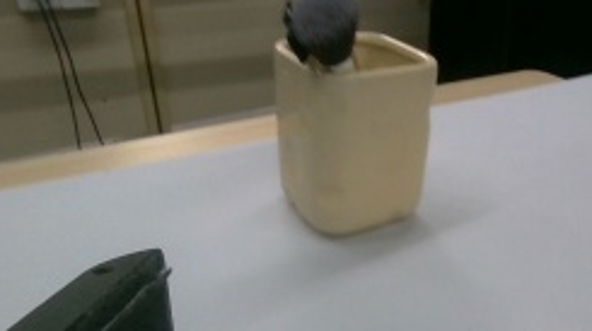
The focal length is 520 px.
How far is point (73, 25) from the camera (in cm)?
124.0
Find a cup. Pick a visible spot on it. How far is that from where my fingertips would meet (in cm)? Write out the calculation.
Where the fingertips would meet: at (411, 264), depth ≈ 11.2 cm
Cup: at (356, 141), depth ≈ 29.9 cm
Forward = object depth − fingertip depth = 29.9 − 11.2 = 18.7 cm
Right of the fingertips ≈ -1.3 cm
Down from the fingertips ≈ -5.9 cm
Total distance = √(forward² + right² + down²) = √(18.7² + (-1.3)² + (-5.9)²) = 19.7 cm
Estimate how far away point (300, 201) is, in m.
0.343
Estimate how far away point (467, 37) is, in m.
1.444
